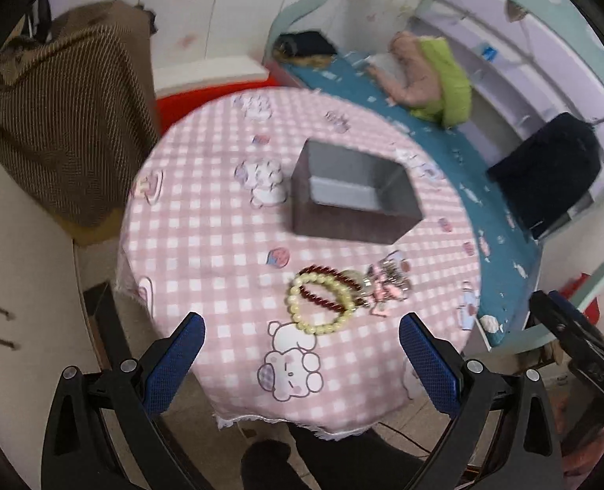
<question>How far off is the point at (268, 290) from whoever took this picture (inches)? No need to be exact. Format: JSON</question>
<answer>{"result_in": 10}</answer>
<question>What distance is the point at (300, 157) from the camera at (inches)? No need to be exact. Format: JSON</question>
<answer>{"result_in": 11}</answer>
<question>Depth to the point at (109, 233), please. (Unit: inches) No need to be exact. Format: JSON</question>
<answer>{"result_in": 32}</answer>
